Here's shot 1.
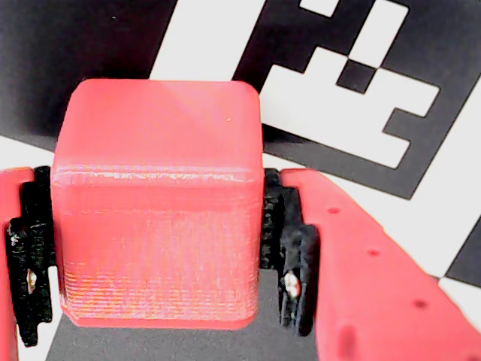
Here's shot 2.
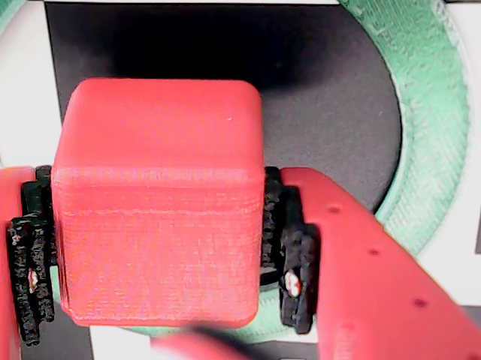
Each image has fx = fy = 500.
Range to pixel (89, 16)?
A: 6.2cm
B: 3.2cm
A
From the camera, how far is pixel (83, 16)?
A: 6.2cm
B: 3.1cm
A
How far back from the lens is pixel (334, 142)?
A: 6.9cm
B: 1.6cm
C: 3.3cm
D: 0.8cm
A
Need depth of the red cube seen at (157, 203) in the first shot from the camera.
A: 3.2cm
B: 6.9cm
B
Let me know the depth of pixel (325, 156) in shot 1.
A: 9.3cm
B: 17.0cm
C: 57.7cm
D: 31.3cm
A
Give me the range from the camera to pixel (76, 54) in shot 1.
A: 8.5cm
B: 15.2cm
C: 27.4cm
A
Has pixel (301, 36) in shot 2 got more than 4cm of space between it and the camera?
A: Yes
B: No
A
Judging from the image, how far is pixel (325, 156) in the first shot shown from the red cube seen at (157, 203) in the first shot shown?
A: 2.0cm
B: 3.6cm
B
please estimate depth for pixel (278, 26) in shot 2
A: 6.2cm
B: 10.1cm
A
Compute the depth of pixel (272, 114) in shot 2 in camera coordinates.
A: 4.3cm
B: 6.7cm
B
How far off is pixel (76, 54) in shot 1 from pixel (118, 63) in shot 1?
0.8cm
